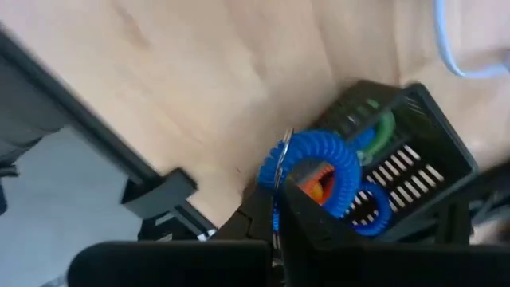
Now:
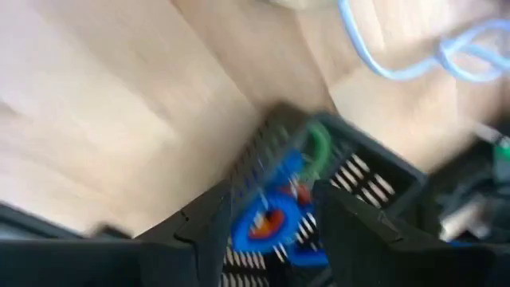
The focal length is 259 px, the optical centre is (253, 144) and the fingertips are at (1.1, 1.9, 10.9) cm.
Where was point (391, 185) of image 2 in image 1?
[443, 171]
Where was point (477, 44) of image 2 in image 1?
out of view
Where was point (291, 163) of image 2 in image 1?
[364, 134]
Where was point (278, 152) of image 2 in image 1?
[368, 118]
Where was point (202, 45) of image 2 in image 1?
[311, 17]
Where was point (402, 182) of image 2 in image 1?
[455, 172]
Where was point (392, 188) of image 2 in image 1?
[444, 174]
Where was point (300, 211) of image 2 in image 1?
[359, 184]
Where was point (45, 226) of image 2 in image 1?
[143, 166]
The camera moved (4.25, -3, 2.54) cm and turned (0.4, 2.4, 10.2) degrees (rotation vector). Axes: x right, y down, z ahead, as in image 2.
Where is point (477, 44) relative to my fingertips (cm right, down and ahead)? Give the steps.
Same point in image 1: out of view, so can't triangulate
Estimated depth ≈ 18.1 cm
Right of the camera ≈ 15.9 cm
Down from the camera ≈ -7.1 cm
From the fingertips = (right, down, depth) - fingertips = (15.9, -7.1, 18.1) - (1.1, 1.9, 10.9) = (14.8, -9.0, 7.2) cm
Would closing now pinch that exact spot? no
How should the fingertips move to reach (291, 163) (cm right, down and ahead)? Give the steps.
Same point in image 1: (364, 134)
Lens distortion: small
Corrected for the turn = (364, 134) rotated by (-0.4, -2.4, -10.2) degrees = (348, 118)
Disparity in x = 348 - 291 = 57 px
Pixels from centre = 348 - 253 = 95 px
Depth = (focal length * move right - pixels from centre * move ahead) / disparity = (259 * 4.25 - 95 * 2.54) / 57 = (1100.75 - 241.3) / 57 = 859.45 / 57 = 15.1 cm
Right of the camera = (x - centre x) * depth / focal length = (291 - 253) * 15.1 / 259 = 2.2 cm
Down from the camera = (y - centre y) * depth / focal length = (163 - 144) * 15.1 / 259 = 1.1 cm
From the fingertips = (right, down, depth) - fingertips = (2.2, 1.1, 15.1) - (1.1, 1.9, 10.9) = (1.1, -0.8, 4.2) cm
Would closing now pinch that exact spot? no
